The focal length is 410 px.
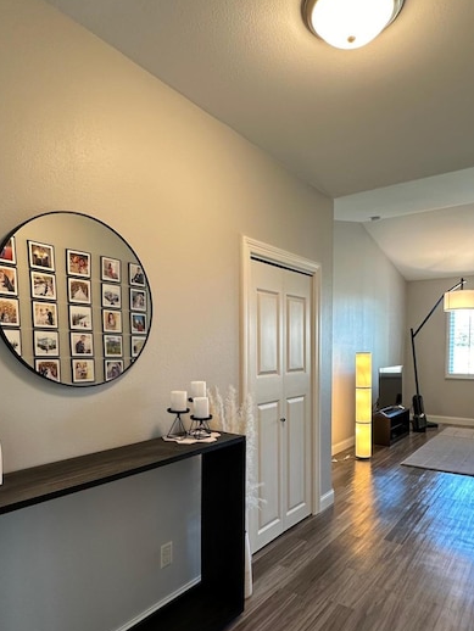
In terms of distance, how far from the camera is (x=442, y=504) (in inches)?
136

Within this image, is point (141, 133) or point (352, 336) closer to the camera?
point (141, 133)

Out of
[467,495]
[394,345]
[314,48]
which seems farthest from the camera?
[394,345]

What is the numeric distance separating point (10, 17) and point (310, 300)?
7.90 ft

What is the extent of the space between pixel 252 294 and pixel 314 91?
113cm

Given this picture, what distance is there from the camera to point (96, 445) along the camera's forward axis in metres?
1.74

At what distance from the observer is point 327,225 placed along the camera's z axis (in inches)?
142

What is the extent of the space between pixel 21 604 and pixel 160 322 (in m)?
1.30

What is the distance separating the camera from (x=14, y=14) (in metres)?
1.68

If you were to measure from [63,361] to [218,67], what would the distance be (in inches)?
59.1

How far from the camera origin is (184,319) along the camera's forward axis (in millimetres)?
2222

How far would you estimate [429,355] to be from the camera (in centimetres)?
764

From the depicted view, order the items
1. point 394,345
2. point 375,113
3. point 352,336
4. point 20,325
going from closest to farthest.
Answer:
point 20,325, point 375,113, point 352,336, point 394,345

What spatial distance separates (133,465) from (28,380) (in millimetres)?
503

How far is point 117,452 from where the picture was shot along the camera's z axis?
5.73 ft

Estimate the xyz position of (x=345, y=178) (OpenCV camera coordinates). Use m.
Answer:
(0.82, -0.98, 3.23)

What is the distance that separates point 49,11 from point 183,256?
104 centimetres

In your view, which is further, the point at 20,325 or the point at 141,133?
the point at 141,133

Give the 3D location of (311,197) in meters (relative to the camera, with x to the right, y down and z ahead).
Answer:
(0.60, -0.88, 3.39)

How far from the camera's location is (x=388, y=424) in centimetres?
584

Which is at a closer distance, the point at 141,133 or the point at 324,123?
the point at 141,133

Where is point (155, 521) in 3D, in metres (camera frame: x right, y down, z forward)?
(-0.41, 1.05, 1.97)

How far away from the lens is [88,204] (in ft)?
6.00
